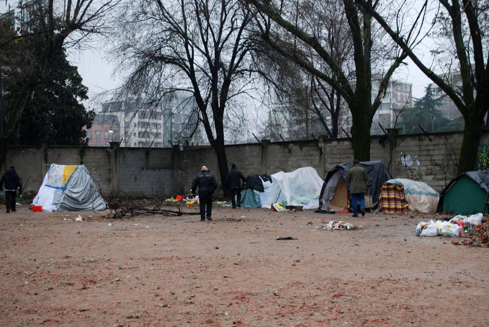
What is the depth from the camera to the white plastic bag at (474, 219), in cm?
1110.2
